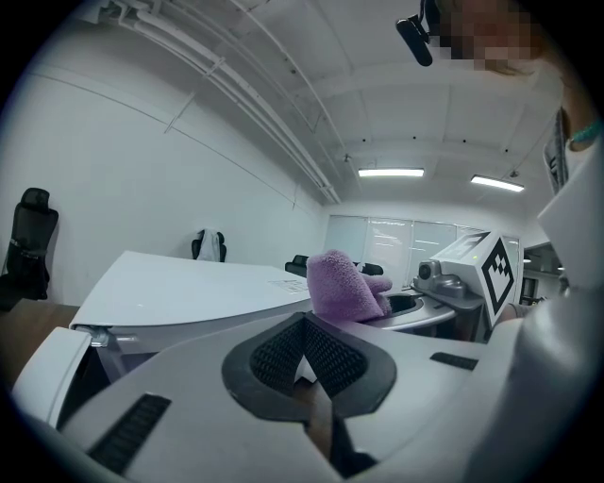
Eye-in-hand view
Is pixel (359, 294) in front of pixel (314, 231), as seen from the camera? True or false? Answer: True
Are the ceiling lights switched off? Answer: No, they are lit.
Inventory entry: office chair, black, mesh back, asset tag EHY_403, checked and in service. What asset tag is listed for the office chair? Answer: EHY_403
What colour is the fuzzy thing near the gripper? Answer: The fuzzy thing is purple.
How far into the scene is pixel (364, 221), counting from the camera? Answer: 11.8ft
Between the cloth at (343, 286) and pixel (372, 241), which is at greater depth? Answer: Pixel (372, 241)
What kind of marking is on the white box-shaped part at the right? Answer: It has a black and white square marker with a blocky, checkered pattern.
